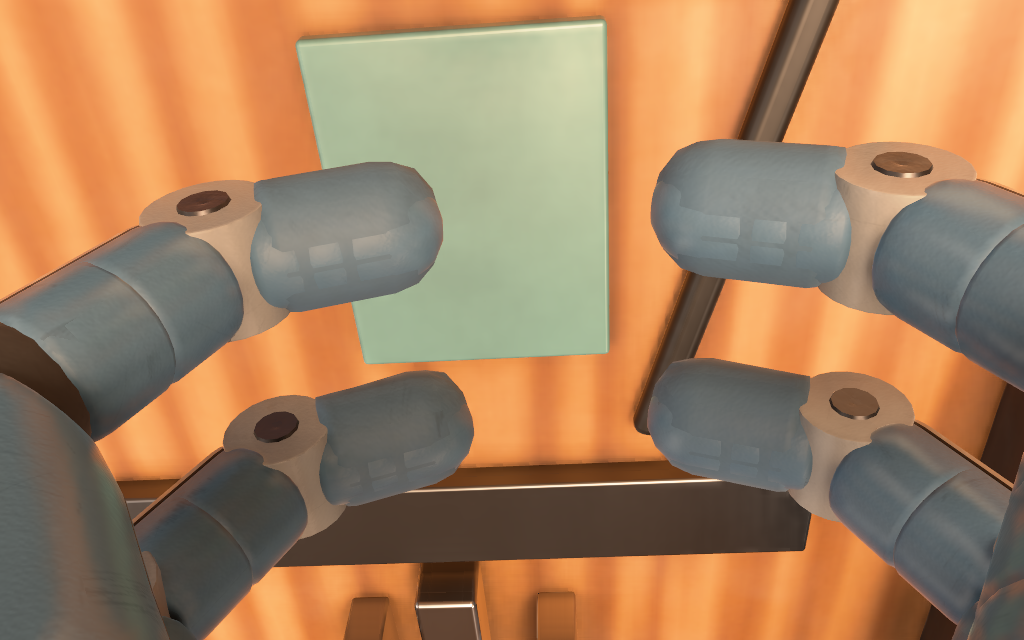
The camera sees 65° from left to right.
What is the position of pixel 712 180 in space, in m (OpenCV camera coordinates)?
(0.025, -0.017, 0.100)

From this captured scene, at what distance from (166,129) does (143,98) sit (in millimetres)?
12

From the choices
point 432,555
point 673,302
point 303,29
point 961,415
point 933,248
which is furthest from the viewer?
point 432,555

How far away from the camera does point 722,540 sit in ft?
1.227

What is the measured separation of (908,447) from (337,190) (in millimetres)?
82

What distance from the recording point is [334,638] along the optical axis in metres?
0.446

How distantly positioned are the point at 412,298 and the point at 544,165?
0.243 ft

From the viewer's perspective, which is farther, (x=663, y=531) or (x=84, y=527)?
(x=663, y=531)

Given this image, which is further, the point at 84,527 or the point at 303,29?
the point at 303,29

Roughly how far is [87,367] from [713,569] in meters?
0.374

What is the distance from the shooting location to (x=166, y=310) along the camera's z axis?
0.297 ft

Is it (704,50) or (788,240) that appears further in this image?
(704,50)

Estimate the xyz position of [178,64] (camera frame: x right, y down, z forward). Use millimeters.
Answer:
(-112, -85, 271)

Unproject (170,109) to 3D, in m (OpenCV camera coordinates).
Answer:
(-0.118, -0.073, 0.280)

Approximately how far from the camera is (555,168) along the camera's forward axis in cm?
28.0

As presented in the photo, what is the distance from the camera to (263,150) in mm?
287

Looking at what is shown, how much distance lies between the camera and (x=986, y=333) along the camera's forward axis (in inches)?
3.24

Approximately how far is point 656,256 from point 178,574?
0.233 m

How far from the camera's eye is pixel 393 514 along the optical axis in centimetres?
37.0

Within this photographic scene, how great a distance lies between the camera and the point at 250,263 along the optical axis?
0.102 m

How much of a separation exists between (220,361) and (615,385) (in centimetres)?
16.7

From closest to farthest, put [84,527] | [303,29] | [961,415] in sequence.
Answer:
[84,527], [303,29], [961,415]

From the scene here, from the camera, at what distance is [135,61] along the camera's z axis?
0.888ft
